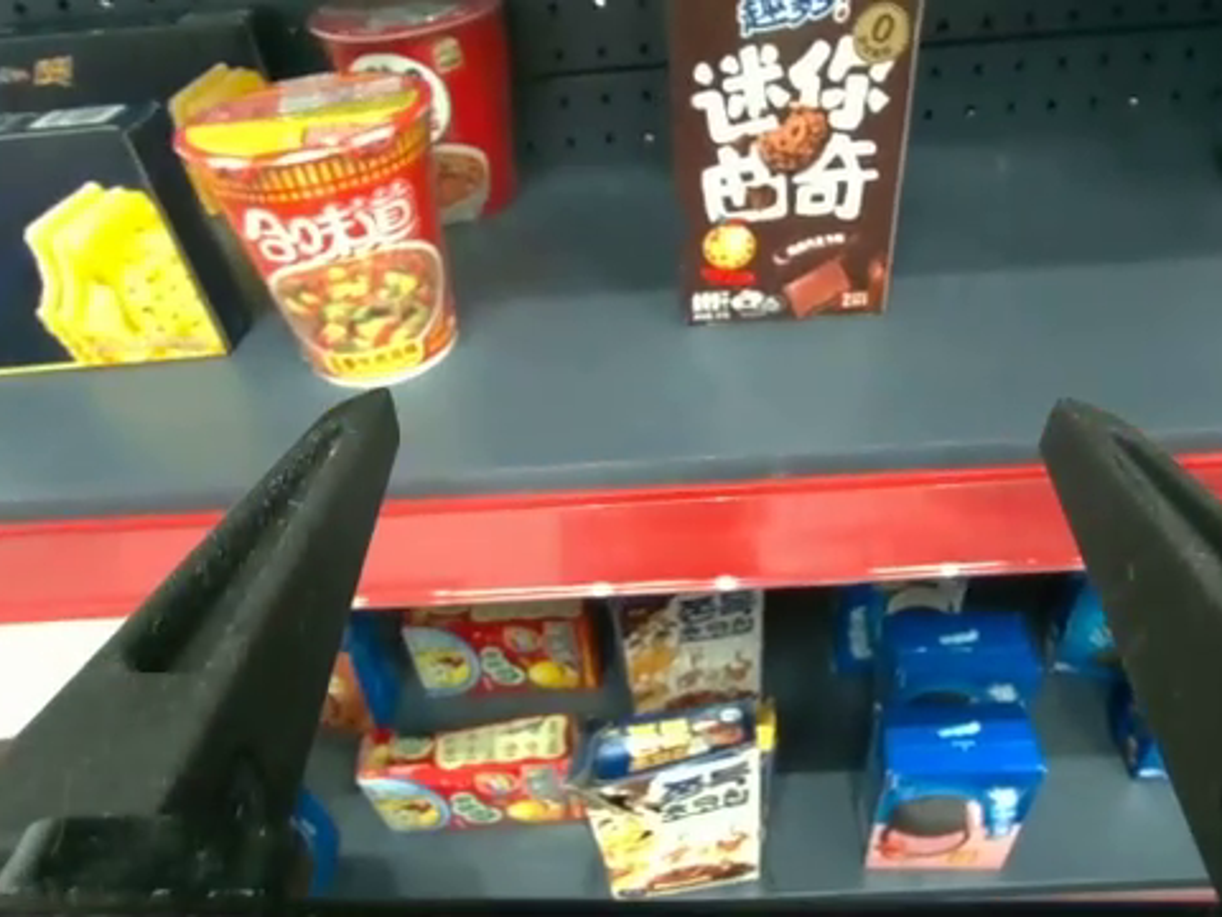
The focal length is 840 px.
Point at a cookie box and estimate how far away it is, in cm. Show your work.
Location: (691, 635)
Edges: (624, 655), (759, 647)
Apparent span = √((759 - 624)² + (655 - 647)²) = 135 px
Actual span ≈ 10.3 cm
Depth = focal length × actual span / apparent span = 840 × 10.3 / 135 = 64.1 cm
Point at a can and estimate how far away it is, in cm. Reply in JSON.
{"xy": [306, 149], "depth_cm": 28.1}
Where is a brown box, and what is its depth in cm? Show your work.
Location: (793, 67)
Edges: (675, 161), (902, 161)
Apparent span = 902 - 675 = 227 px
Actual span ≈ 8.9 cm
Depth = focal length × actual span / apparent span = 840 × 8.9 / 227 = 32.9 cm
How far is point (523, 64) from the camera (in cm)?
48.5
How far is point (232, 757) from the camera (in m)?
0.077
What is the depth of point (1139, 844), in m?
0.603
